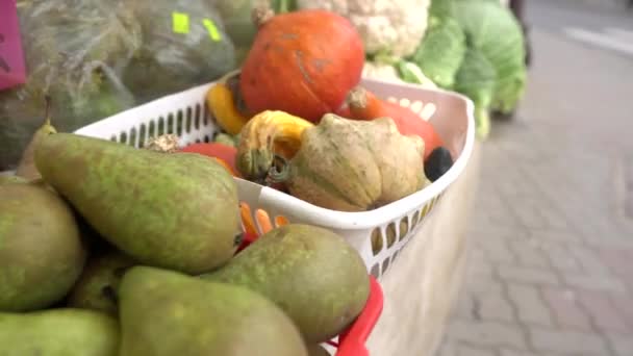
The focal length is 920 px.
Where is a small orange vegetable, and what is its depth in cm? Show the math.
Pixel: (397, 113)
Edge pixels: (349, 94), (442, 143)
Size in pixels = √((442 − 349)² + (143 − 94)²) = 105 px
Real size ≈ 9.7 cm
Distance = focal length × real size ÷ size in pixels = 920 × 9.7 ÷ 105 = 85.0 cm
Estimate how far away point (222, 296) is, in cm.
55.4
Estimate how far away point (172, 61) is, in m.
0.904
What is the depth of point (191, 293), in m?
0.556
